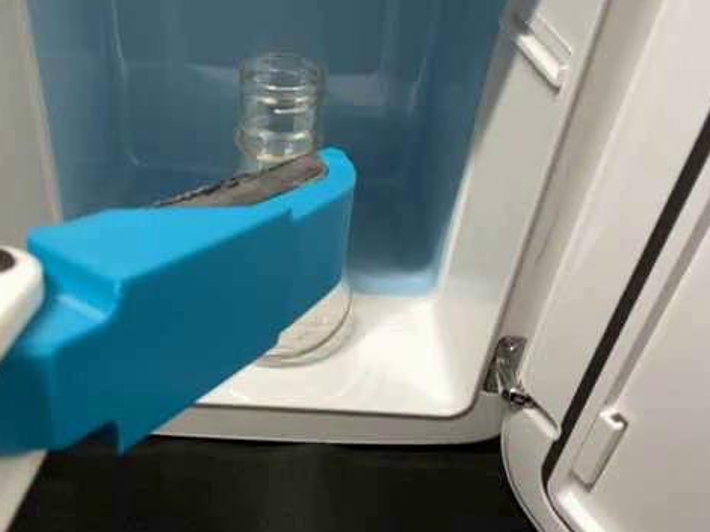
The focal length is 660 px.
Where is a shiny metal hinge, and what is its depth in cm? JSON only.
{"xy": [505, 364], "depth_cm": 28.3}
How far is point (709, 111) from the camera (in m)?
0.18
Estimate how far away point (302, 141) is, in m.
0.27
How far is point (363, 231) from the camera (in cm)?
41.8
